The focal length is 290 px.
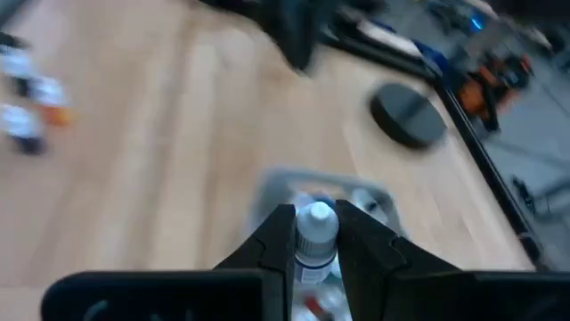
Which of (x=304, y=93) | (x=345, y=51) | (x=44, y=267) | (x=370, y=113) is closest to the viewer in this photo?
(x=44, y=267)

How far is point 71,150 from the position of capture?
26.1 centimetres

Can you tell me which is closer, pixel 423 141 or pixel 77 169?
pixel 77 169

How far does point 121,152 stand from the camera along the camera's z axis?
0.28m

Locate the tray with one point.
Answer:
(325,199)

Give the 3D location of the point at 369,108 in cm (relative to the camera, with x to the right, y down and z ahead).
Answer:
(14.4, -9.3, 50.4)

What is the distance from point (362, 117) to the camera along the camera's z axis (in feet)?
1.58

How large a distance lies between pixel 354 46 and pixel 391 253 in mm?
588

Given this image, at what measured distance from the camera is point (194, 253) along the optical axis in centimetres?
25.3

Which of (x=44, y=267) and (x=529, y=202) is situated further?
(x=529, y=202)

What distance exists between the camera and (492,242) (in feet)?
1.41

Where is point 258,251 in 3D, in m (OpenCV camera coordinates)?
(-0.006, 0.021, 0.067)

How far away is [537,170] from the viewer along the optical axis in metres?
2.66

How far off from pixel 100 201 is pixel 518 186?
2.98 meters

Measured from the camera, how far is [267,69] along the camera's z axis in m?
0.45

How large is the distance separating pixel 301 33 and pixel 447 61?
2.86 meters

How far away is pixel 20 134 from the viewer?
0.23 m

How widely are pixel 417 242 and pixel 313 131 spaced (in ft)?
0.66
